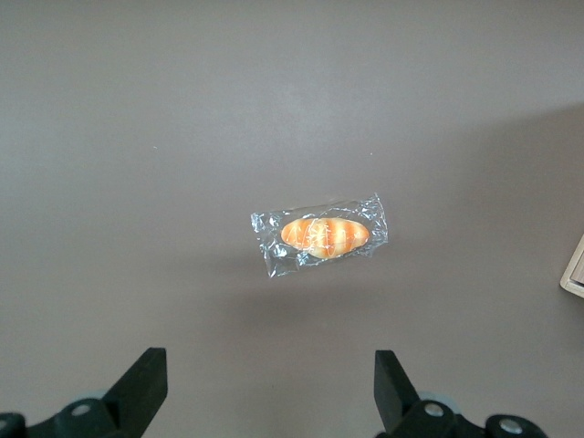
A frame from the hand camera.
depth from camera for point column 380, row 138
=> Looks like 52.9cm.
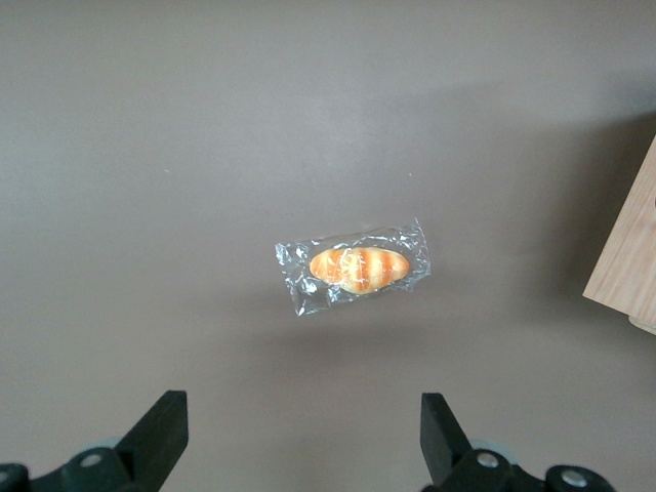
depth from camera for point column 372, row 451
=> Looks like 57.6cm.
